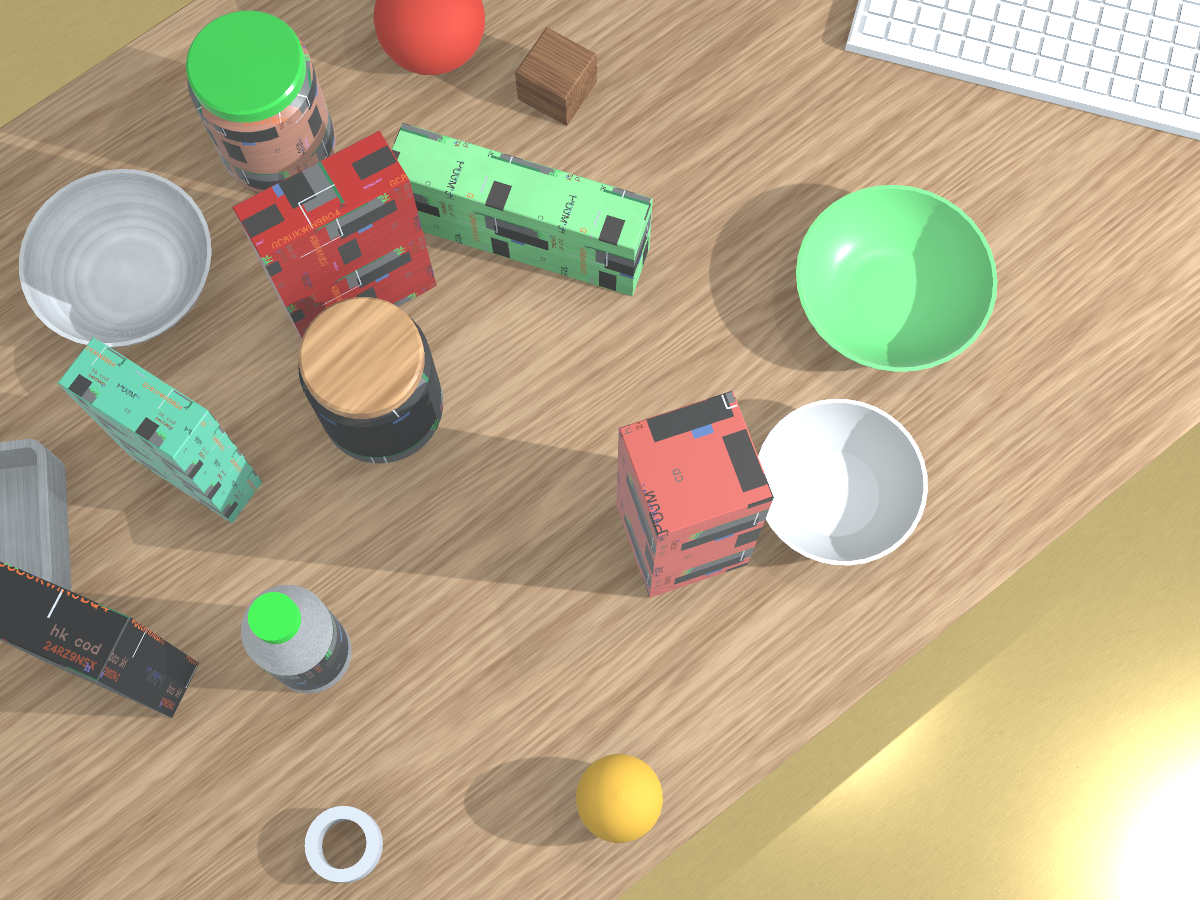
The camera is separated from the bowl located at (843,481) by 115.1 centimeters.
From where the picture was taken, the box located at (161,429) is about 99.4 centimeters away.
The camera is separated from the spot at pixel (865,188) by 117.6 centimeters.
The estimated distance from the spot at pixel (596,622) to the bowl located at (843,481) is 20.0 centimeters.
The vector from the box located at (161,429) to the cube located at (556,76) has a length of 40.5 centimeters.
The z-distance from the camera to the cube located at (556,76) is 119.7 centimeters.
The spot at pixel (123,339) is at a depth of 116.4 centimeters.
